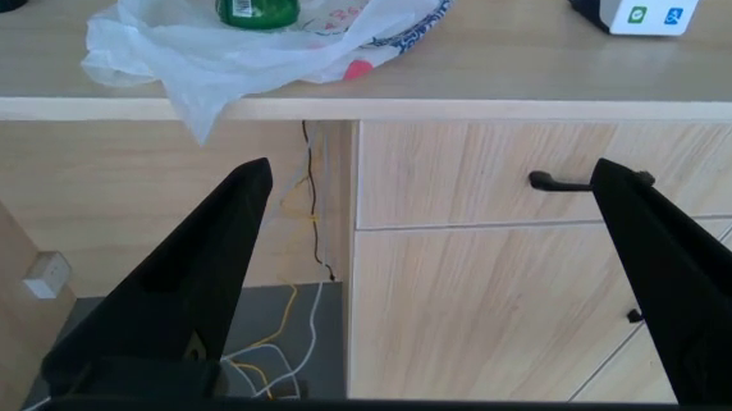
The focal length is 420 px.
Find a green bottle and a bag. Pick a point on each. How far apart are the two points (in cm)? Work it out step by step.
Green bottle: at (257, 3), depth ≈ 32.4 cm
Bag: at (209, 67), depth ≈ 25.4 cm
Gap across the image ≈ 7.0 cm
Depth gap = 32.4 - 25.4 = 7.0 cm
Total distance = sqrt(gap across the image^2 + depth gap^2) = sqrt(7.0^2 + 7.0^2) = 9.9 cm
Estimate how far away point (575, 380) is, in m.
0.770
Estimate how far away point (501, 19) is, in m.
0.446
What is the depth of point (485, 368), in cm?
67.1
